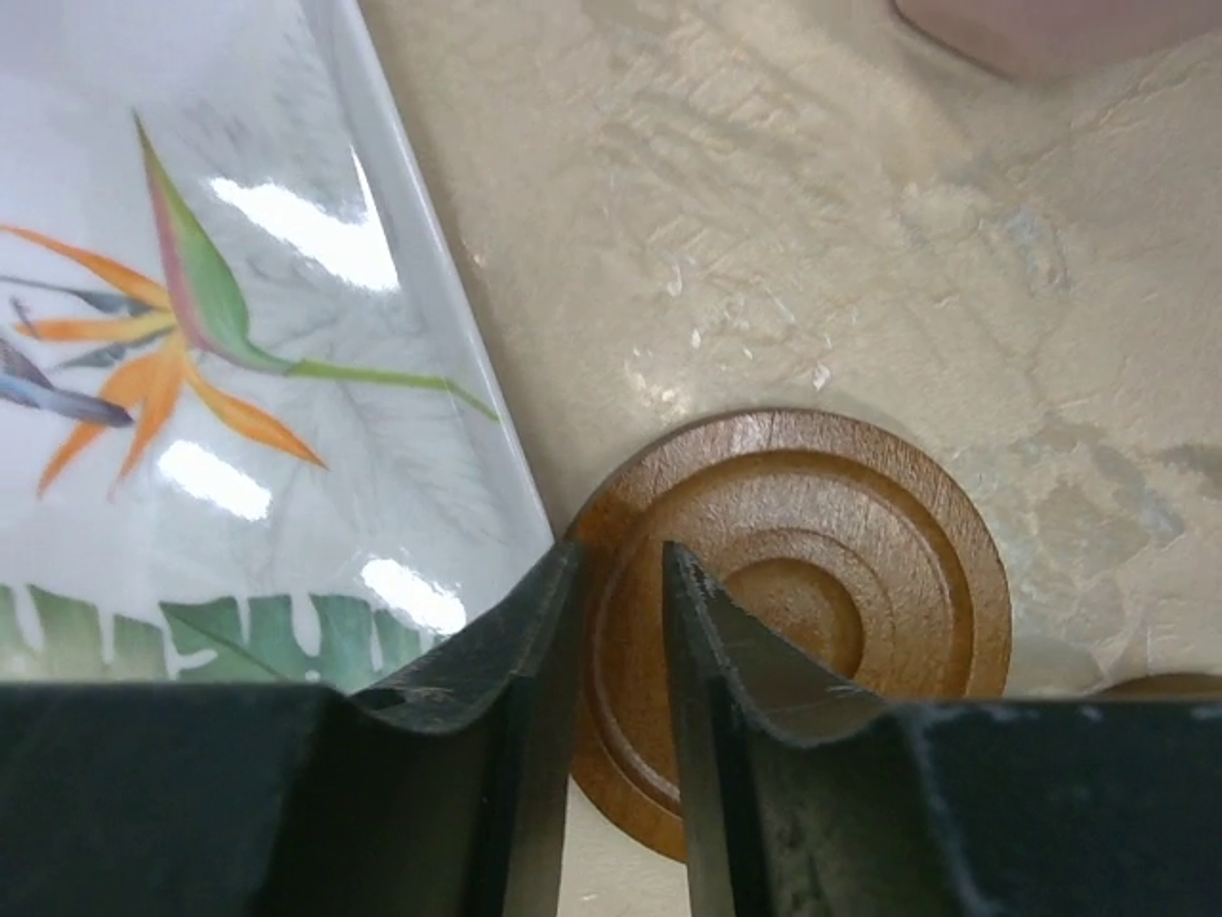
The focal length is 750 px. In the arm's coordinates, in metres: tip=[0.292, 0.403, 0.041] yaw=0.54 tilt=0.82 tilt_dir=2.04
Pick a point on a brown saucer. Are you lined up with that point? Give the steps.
Brown saucer: pixel (829, 524)
Where the gripper would land if it went straight down: (614, 546)
Offset right in the image ≈ 0.048 m
Offset up in the image ≈ 0.004 m
Image right, in the arm's axes = (cos(yaw), sin(yaw)) = (cos(0.54), sin(0.54)) = (0.858, 0.514)
Image up, in the arm's axes = (-sin(yaw), cos(yaw)) = (-0.514, 0.858)
Move = offset right × image right + offset up × image up = 0.048 × (0.858, 0.514) + 0.004 × (-0.514, 0.858) = (0.039, 0.028) m
Target = tip + move = (0.292, 0.403) + (0.039, 0.028) = (0.331, 0.431) m
Length of the move = √(0.039² + 0.028²) = 0.048 m
Lined up (within 0.02 m)? 0.048 ≥ 0.02, so no
